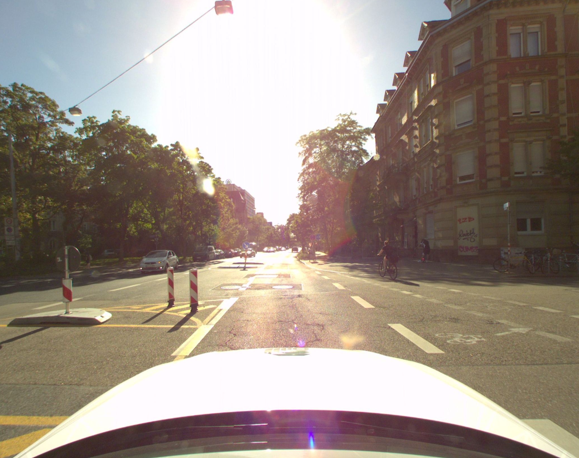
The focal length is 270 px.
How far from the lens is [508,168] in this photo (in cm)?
1693

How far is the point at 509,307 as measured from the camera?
6.32 meters

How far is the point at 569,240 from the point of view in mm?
16448

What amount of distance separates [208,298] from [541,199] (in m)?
19.9

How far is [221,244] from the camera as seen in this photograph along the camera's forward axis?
62.5m

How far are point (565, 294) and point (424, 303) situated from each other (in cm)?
436

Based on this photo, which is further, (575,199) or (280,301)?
(575,199)

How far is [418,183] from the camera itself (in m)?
23.0

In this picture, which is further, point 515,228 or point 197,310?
point 515,228

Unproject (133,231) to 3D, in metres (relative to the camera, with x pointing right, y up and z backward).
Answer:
(-22.16, -0.39, -38.12)

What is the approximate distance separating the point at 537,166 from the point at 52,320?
928 inches

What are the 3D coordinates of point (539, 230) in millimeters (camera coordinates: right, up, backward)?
(15004, -152, -16836)

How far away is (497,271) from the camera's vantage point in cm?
1325

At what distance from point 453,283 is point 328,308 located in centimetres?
647

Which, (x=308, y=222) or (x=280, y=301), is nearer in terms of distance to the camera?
(x=280, y=301)

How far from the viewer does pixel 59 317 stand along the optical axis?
18.2 ft

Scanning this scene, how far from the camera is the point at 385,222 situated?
30945 mm

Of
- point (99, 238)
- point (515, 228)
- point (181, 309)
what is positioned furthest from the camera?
point (99, 238)

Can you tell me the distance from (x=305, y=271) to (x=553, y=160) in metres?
16.0

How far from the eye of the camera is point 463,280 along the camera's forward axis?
11014mm

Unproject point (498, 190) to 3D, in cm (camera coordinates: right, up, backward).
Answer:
(1235, 220, -1670)

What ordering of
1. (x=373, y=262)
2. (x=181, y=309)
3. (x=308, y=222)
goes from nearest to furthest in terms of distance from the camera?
1. (x=181, y=309)
2. (x=373, y=262)
3. (x=308, y=222)

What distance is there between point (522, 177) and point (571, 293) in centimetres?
1164
